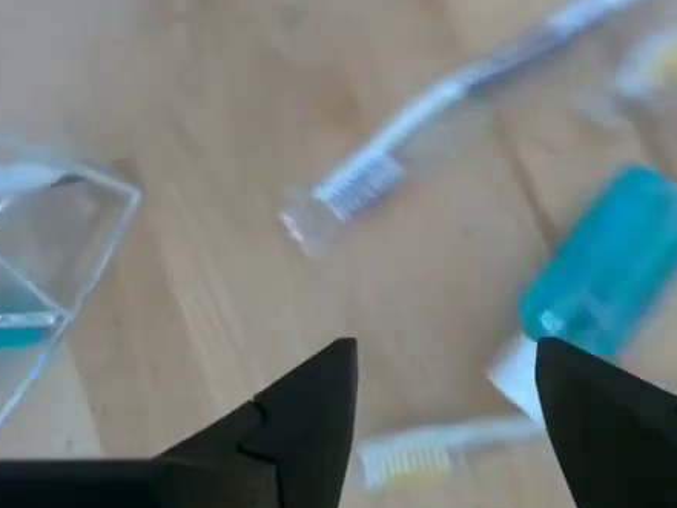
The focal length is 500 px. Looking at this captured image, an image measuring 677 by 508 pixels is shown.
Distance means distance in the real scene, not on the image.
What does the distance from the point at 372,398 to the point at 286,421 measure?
11.8 cm

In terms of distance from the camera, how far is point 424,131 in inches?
7.31

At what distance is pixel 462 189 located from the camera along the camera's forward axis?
18.1 centimetres

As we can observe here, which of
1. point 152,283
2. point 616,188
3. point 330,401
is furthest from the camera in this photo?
point 152,283

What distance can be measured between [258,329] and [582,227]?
0.12 m

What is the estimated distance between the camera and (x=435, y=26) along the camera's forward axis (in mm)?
189

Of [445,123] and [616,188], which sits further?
[445,123]

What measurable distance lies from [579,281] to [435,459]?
0.08 meters

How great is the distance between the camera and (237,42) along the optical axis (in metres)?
0.20

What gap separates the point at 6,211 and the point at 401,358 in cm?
16.9

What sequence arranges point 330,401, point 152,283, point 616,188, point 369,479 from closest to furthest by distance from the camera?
point 330,401
point 616,188
point 369,479
point 152,283

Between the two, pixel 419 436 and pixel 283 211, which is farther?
pixel 283 211

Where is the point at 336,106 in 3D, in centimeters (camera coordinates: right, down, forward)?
(0.0, -5.6, 19.3)

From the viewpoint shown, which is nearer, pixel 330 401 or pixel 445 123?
pixel 330 401

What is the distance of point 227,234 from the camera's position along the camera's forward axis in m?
0.20

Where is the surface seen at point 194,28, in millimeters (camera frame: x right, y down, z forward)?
(-57, -90, 208)

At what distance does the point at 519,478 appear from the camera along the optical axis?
168 millimetres

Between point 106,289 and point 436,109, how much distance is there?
145 millimetres

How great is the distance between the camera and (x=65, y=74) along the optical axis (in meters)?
0.22

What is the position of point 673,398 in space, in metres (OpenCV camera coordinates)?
(0.051, 0.022, 0.069)

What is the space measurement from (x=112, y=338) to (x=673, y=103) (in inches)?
9.04

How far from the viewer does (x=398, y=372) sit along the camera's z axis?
0.18 m

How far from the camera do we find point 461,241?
180 millimetres
